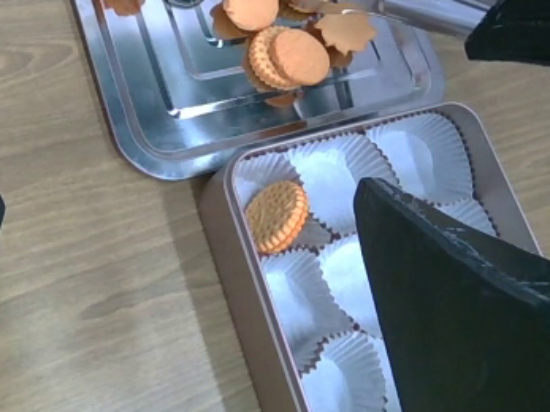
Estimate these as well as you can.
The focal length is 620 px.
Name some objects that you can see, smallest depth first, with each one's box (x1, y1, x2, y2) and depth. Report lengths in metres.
round orange cookie: [246, 181, 309, 255]; 0.367 m
white paper baking cup: [262, 250, 350, 369]; 0.371 m
white paper baking cup: [319, 236, 382, 338]; 0.374 m
white paper baking cup: [233, 152, 301, 209]; 0.392 m
white paper baking cup: [290, 135, 396, 235]; 0.398 m
round orange cookie: [269, 29, 331, 86]; 0.426 m
white paper baking cup: [368, 114, 474, 204]; 0.429 m

